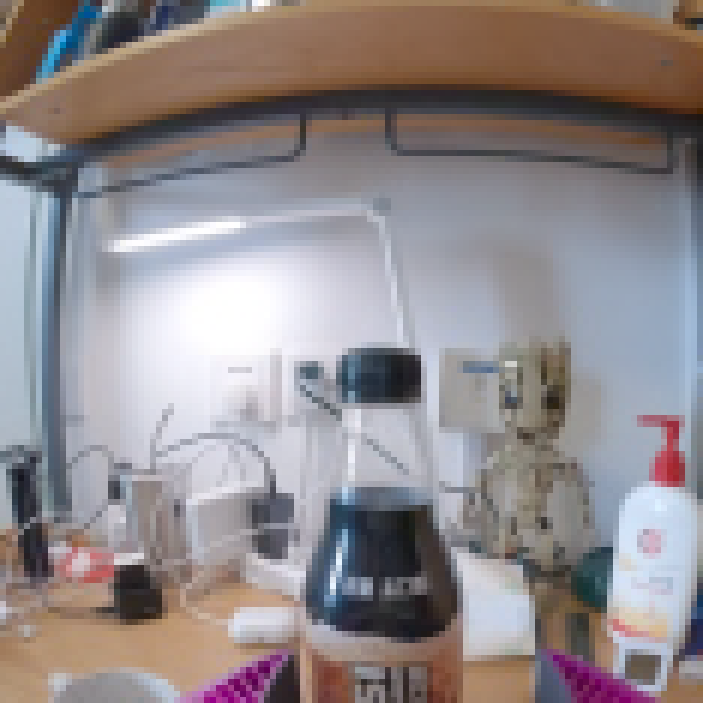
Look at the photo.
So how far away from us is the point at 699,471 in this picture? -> 51 centimeters
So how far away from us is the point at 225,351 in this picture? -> 65 centimeters
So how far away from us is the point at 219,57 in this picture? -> 42 centimeters
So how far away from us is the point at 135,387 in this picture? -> 68 centimeters
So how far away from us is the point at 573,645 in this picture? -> 36 centimeters
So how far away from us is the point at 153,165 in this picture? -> 67 centimeters
